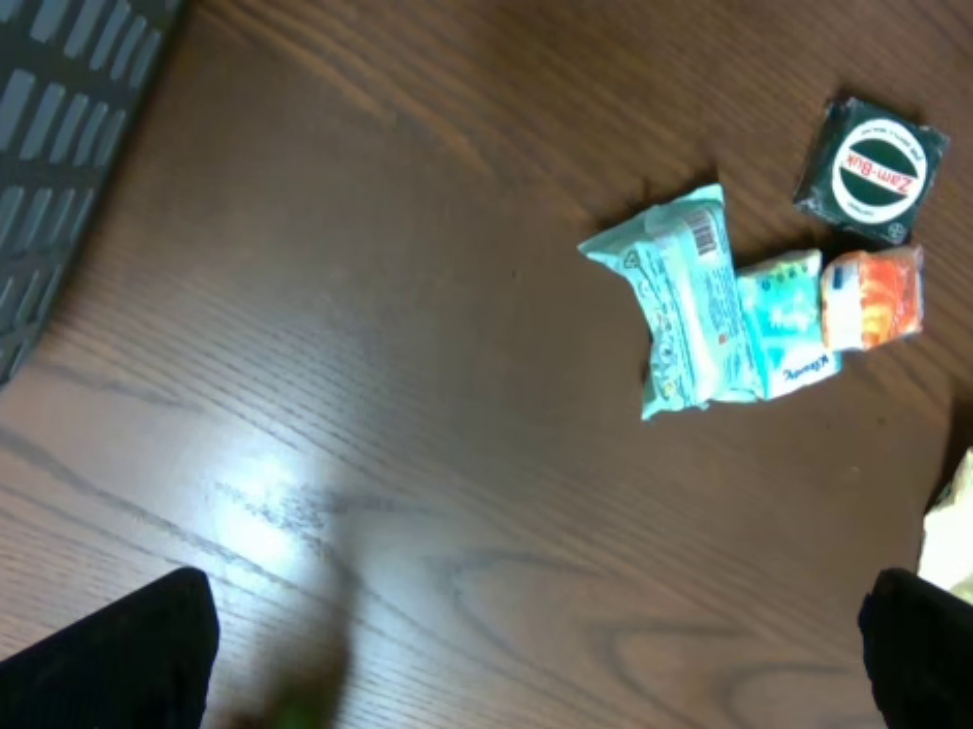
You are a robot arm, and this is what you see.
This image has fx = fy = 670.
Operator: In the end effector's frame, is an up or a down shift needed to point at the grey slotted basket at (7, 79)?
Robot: up
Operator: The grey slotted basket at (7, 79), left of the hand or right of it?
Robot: left
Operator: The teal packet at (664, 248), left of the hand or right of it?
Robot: right
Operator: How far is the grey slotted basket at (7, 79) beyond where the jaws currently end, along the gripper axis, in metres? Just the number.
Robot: 0.147
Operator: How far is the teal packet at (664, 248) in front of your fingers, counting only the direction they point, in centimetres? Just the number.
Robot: 26.7
